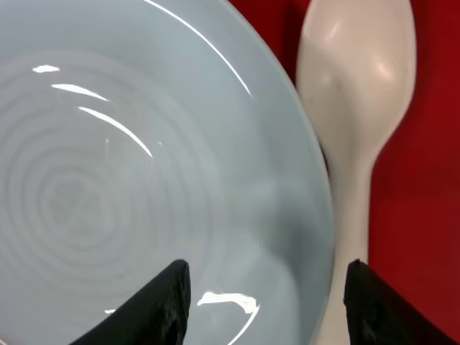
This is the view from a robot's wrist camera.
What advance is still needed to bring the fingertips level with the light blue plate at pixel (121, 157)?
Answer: 4.2 centimetres.
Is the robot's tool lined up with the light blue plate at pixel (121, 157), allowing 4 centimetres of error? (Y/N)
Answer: N.
